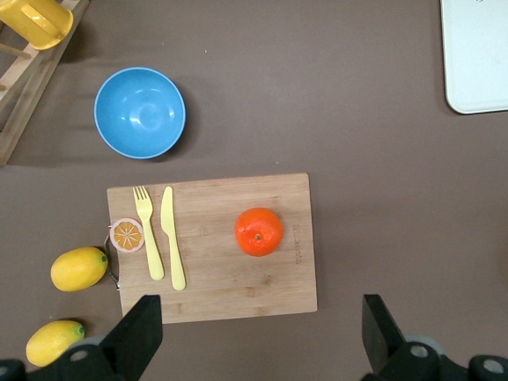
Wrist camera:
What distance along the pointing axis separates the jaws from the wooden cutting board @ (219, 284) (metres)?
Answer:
About 0.395 metres.
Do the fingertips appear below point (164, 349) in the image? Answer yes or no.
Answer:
No.
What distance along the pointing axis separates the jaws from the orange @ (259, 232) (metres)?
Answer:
About 0.337 metres.
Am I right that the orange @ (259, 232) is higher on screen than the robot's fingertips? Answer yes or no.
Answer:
Yes.
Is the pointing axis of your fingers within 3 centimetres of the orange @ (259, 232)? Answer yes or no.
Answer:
No.
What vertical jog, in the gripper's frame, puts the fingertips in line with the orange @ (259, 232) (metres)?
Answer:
0.055 metres down.
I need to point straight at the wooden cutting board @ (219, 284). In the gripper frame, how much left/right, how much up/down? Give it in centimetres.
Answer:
9.9 centimetres left, then 16.0 centimetres down.
